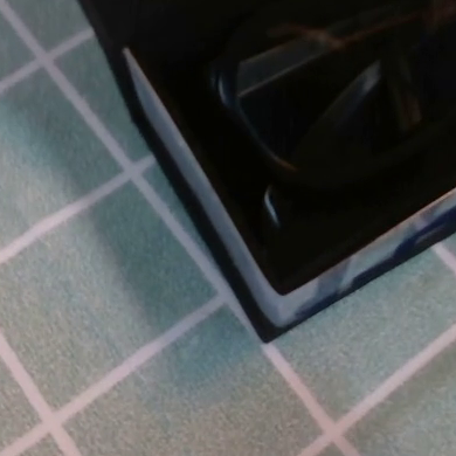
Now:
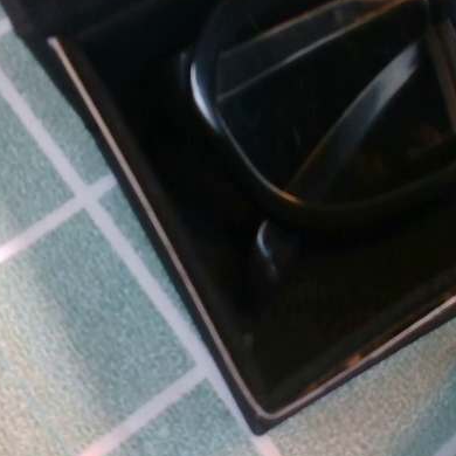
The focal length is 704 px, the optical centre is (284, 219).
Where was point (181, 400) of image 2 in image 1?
[207, 318]
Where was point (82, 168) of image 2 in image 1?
[129, 151]
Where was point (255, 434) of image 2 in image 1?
[264, 342]
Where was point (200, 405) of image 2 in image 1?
[222, 322]
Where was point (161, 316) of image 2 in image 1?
[192, 258]
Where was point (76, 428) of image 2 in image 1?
[128, 338]
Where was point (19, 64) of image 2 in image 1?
[80, 74]
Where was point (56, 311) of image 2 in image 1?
[111, 254]
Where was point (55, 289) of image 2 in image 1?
[110, 238]
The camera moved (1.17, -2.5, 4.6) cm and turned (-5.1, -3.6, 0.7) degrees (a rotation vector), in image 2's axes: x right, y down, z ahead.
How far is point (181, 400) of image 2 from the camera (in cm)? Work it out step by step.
Same point in image 1: (207, 318)
Lens distortion: small
Corrected for the turn = (207, 318) rotated by (5.1, 3.6, -0.7) degrees = (253, 255)
Disparity in y = 255 - 400 = -145 px
Pixels from centre = 255 - 219 = 36 px
Depth = (focal length × move down - pixels from centre × move ahead) / disparity = (704 × (-2.5) - 36 × 4.6) / (-145) = (-1760 - 165.6) / (-145) = -1925.6 / (-145) = 13.3 cm
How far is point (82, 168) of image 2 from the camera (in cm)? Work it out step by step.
Same point in image 1: (129, 151)
Lens distortion: small
Corrected for the turn = (129, 151) rotated by (5.1, 3.6, -0.7) degrees = (172, 90)
Disparity in x = 172 - 82 = 90 px
Pixels from centre = 172 - 284 = -112 px
Depth = (focal length × move right - pixels from centre × move ahead) / disparity = (704 × 1.17 - (-112) × 4.6) / 90 = (823.68 - (-515.2)) / 90 = 1338.88 / 90 = 14.9 cm
